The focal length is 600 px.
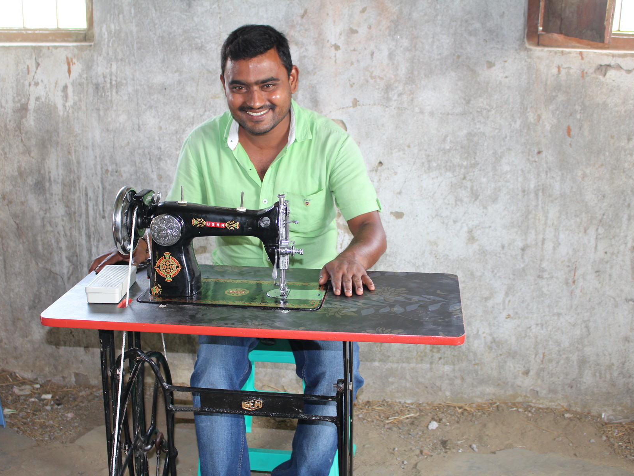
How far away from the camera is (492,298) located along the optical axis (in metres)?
3.06

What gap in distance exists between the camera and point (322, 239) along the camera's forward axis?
2.50m

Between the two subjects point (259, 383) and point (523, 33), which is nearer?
point (523, 33)

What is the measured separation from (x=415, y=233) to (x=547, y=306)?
763mm

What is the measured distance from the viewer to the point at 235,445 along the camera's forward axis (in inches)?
80.7

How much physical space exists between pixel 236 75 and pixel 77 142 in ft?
4.06

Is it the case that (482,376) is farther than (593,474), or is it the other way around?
(482,376)

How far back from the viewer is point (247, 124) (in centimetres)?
228

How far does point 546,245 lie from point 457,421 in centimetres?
100

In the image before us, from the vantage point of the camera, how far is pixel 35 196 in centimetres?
311

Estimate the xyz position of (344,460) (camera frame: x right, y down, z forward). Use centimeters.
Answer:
(9, 71, 192)

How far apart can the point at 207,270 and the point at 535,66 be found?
5.80 feet

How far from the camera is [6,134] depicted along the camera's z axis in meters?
3.04

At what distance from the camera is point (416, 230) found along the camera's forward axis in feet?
9.86

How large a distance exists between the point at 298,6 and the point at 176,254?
1475 millimetres

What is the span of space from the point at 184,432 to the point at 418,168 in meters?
1.72

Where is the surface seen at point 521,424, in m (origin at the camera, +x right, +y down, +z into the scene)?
(1.03, 0.94, 3.06)

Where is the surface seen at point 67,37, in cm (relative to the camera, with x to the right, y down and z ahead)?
(-122, -98, 293)

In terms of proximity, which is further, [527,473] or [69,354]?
[69,354]

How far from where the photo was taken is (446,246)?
3015mm

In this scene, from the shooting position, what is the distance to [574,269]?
9.81 ft
